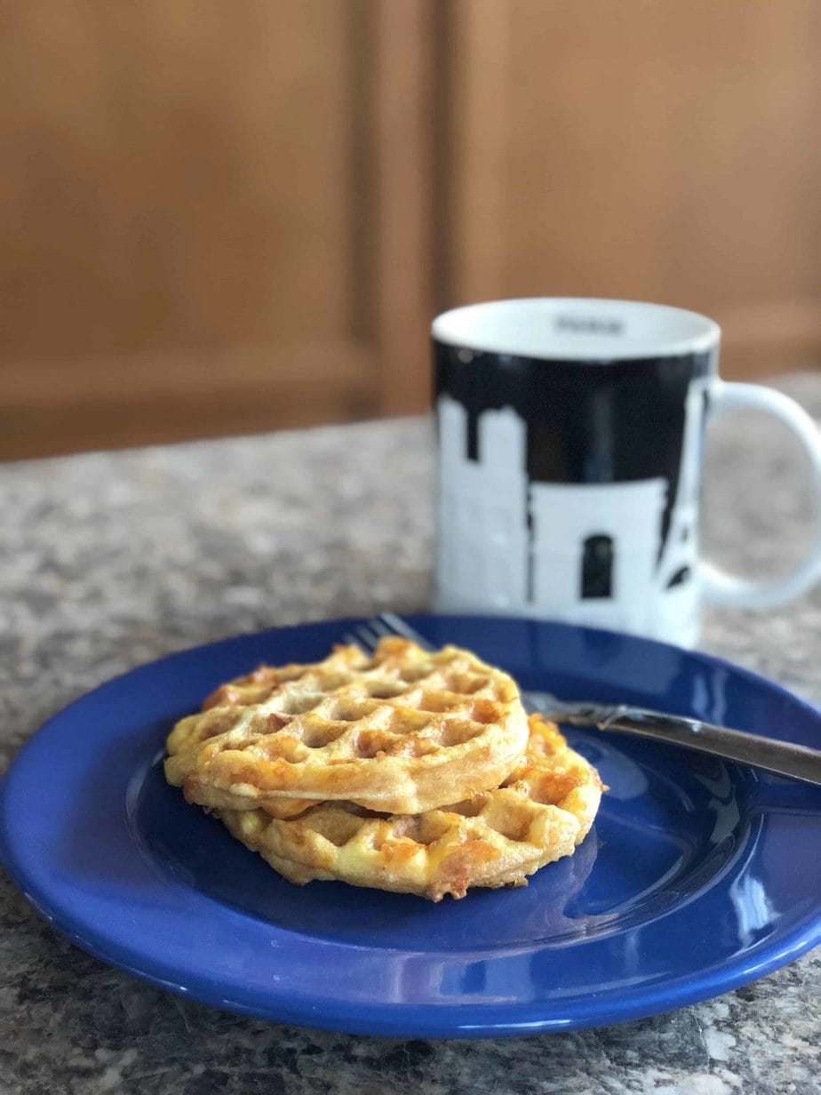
Of the pair the mug rim at (575, 345) and the waffle at (440, 834), the one farther out is the mug rim.
The longest visible dimension of the stacked waffle at (386, 772) is 11 centimeters.
The longest side of the mug rim at (575, 345) is approximately 10 centimeters.
From where the picture was taken, the stacked waffle at (386, 772) is about 45 centimeters away.
